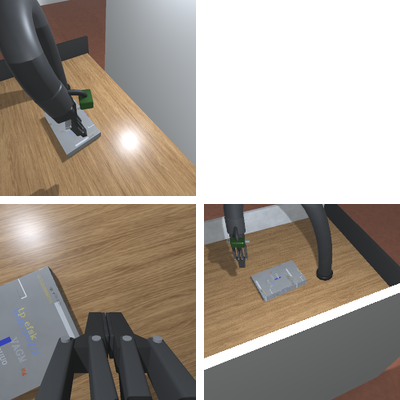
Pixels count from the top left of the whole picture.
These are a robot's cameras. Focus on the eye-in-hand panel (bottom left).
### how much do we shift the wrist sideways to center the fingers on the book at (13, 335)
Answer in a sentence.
I'd say 12.8 cm to the left.

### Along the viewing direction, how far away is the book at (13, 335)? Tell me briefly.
26.4 cm from the camera.

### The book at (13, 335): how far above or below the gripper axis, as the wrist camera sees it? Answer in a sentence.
You need 7.8 cm down.

